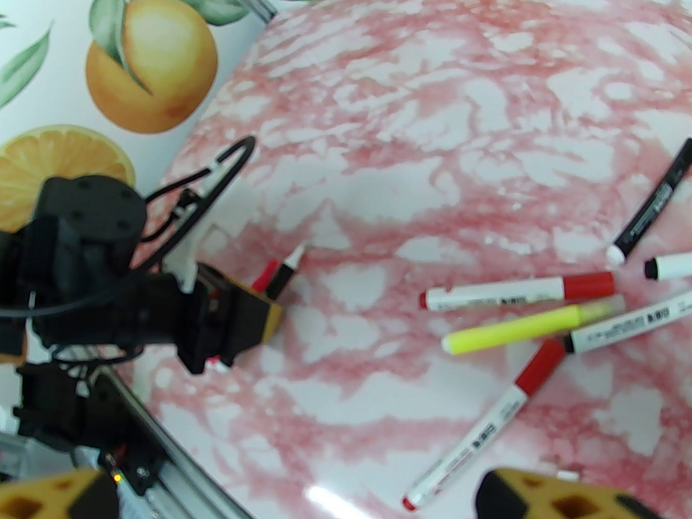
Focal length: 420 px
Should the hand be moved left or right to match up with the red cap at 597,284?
Right

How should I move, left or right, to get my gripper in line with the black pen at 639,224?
Right

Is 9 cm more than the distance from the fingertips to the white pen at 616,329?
No

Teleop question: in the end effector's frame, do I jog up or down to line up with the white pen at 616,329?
Down

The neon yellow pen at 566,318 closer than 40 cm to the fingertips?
Yes

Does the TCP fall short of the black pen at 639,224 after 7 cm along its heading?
Yes

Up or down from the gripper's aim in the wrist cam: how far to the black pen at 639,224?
Up by 3.6 cm

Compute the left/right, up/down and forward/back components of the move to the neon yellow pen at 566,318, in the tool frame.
Right by 16.8 cm, down by 2.9 cm, forward by 13.6 cm

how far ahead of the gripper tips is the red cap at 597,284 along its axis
13.9 cm

